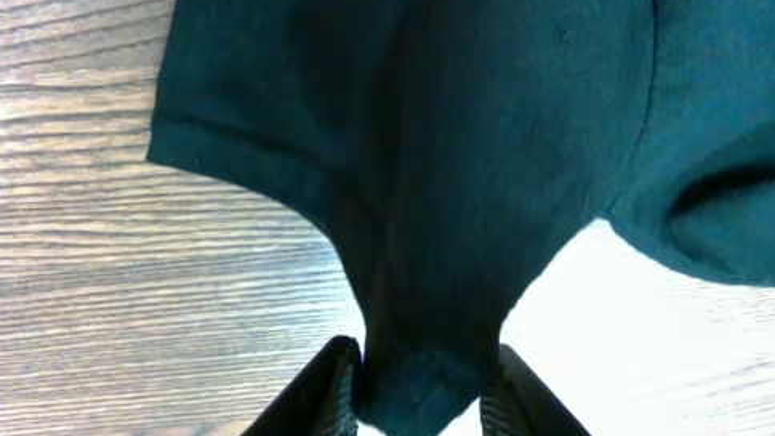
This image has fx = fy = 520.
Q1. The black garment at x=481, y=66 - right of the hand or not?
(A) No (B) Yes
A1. B

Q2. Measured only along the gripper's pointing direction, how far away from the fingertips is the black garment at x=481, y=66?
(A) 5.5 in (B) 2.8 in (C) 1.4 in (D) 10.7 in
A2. B

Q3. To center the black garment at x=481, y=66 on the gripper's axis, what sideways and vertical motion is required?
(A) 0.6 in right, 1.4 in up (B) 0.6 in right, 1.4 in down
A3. A

